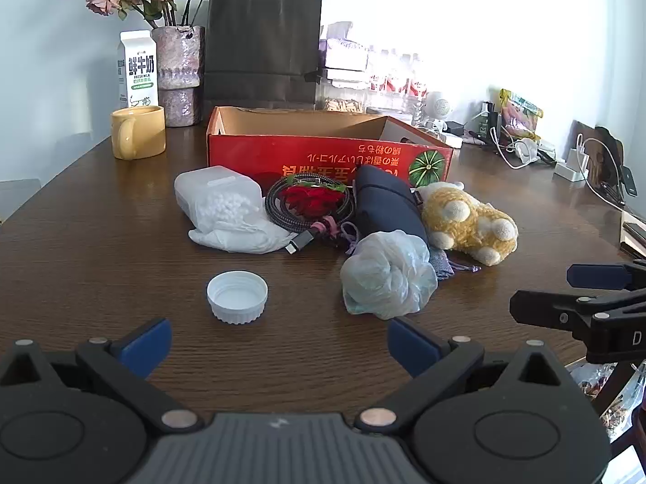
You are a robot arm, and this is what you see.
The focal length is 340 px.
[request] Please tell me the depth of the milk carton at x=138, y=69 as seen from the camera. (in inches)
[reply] 24.2
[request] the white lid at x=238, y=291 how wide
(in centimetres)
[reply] 4.1
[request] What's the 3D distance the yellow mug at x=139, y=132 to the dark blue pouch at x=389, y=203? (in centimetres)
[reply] 40.7
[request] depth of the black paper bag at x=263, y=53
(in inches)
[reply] 27.0
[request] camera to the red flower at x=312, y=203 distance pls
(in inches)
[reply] 12.6
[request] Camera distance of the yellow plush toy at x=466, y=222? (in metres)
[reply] 0.285
